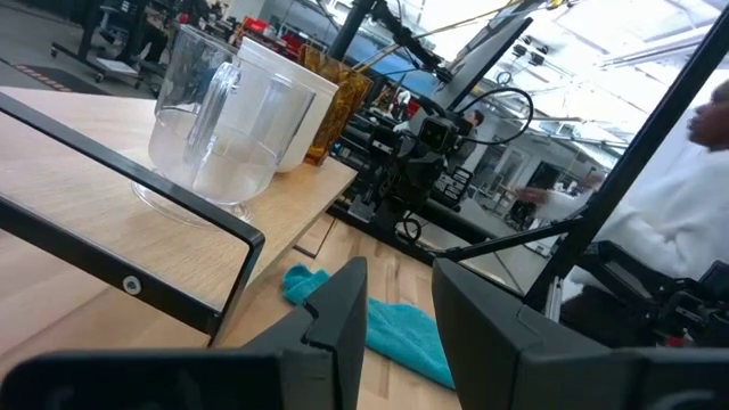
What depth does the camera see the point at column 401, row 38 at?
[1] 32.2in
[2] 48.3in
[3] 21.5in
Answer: 2
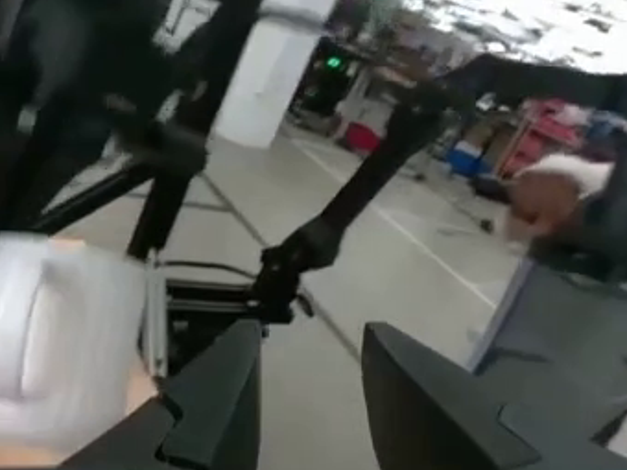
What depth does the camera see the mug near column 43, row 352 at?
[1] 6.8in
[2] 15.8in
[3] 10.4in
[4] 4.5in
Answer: 3
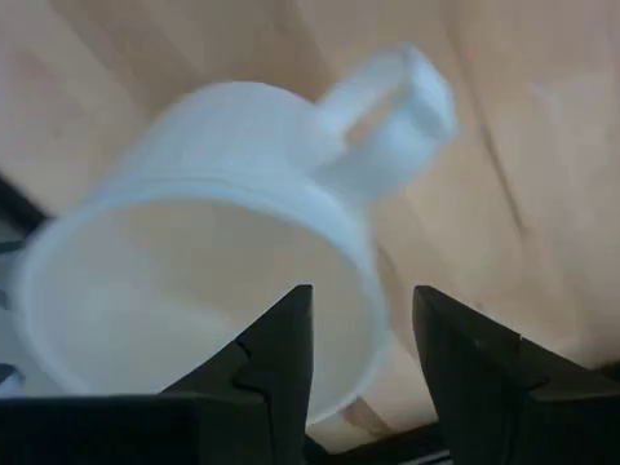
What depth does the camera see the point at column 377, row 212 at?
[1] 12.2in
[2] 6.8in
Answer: 2
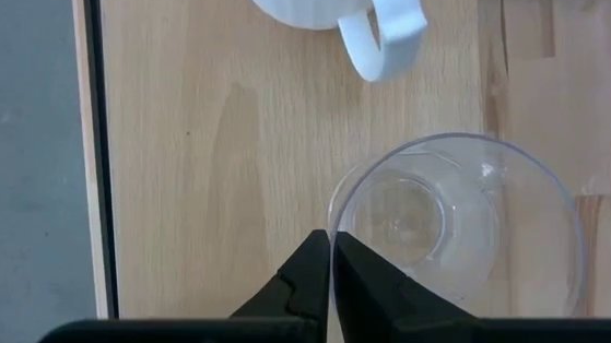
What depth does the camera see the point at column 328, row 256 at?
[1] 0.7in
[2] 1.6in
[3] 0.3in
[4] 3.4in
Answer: 4
